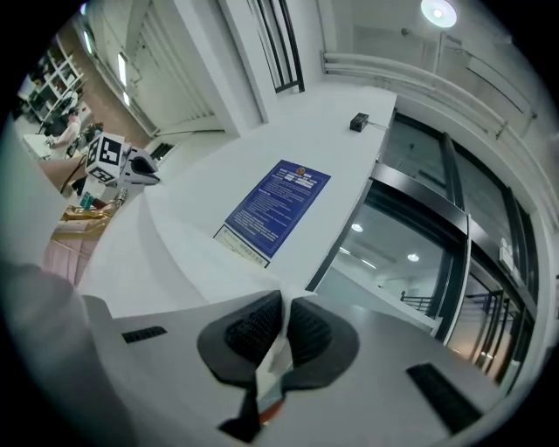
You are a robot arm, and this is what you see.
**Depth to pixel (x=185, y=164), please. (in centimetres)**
105.2

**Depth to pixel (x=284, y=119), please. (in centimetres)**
98.1

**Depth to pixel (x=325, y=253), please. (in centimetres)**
44.8

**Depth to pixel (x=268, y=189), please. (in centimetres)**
62.0

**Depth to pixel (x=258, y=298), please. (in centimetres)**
9.3

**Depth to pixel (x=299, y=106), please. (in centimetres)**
107.0

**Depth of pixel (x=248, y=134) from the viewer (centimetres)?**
97.9

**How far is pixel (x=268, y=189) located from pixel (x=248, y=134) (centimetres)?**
73.5

